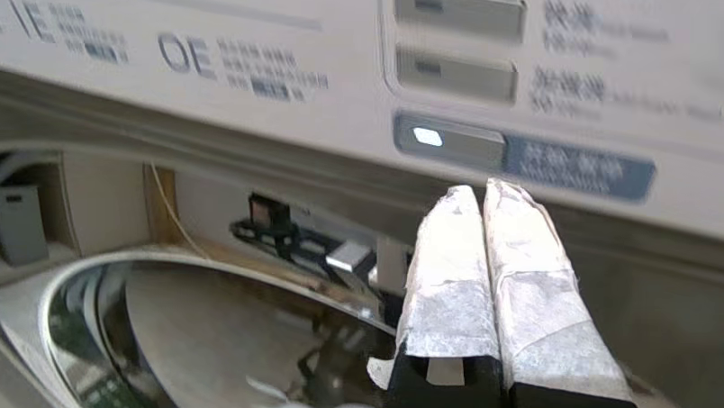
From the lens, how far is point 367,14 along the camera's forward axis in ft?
0.44

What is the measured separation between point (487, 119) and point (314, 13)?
0.05 meters

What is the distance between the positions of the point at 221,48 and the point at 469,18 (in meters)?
0.07

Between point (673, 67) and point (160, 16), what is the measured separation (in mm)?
125

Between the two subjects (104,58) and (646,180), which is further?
(104,58)

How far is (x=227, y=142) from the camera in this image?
0.571 feet

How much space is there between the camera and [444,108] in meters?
0.15

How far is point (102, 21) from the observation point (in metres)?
0.17

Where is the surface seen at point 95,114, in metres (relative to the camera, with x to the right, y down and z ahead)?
(-0.081, -0.027, 0.193)

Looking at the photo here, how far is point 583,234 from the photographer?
14.9cm

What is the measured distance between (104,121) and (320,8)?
0.09 metres

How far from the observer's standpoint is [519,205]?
0.12 metres

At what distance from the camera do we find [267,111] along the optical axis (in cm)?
16.4

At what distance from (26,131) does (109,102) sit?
57mm

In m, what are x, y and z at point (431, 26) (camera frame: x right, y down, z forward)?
(0.016, -0.040, 0.134)

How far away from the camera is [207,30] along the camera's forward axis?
6.09 inches

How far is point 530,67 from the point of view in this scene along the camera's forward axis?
132mm

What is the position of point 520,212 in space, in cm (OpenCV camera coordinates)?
(3.3, 0.2, 11.9)

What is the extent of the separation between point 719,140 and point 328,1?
0.09 m
